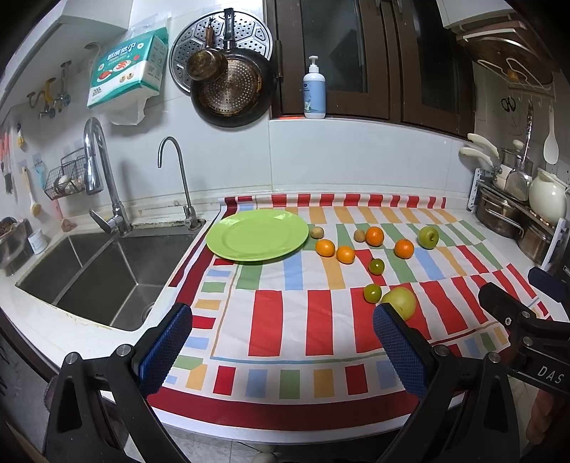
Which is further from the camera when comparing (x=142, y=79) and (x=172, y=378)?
(x=142, y=79)

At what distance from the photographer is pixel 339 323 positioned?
0.28 meters

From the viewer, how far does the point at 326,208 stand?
0.60 meters

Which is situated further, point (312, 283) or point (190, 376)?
point (312, 283)

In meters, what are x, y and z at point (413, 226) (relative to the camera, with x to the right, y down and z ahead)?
(0.345, -0.042, 0.502)

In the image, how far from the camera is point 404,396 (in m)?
0.17

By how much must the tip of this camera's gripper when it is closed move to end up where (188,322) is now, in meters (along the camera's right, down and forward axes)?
(-0.048, 0.007, -0.031)

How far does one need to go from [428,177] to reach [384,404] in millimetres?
669

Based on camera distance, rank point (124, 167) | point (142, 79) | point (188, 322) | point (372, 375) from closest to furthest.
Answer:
point (188, 322) → point (372, 375) → point (142, 79) → point (124, 167)

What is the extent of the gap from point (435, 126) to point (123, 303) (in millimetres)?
1223

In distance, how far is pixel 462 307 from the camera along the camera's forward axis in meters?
0.26

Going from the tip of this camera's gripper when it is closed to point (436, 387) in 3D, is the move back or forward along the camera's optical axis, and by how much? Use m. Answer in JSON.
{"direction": "back", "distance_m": 0.087}

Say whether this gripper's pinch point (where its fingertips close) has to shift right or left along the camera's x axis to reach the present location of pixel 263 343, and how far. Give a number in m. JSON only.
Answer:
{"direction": "left", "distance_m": 0.024}

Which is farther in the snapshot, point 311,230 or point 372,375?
point 311,230

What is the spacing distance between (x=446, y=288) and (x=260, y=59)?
0.65 metres

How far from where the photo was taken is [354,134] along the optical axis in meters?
0.53

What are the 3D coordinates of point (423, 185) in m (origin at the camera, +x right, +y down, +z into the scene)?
(0.459, -0.186, 0.591)

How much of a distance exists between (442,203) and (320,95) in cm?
52.7

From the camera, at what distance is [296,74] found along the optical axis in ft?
1.64

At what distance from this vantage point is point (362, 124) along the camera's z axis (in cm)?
51.3

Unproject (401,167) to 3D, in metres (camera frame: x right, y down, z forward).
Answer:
(0.362, -0.228, 0.568)

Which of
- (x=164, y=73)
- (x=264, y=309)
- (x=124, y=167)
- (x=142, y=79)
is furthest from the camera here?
(x=124, y=167)

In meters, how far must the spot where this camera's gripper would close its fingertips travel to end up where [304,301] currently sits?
0.20

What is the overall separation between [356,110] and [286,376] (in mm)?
682

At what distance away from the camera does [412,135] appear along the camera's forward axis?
0.51 metres

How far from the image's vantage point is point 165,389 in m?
0.19

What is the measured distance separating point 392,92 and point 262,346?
2.444 ft
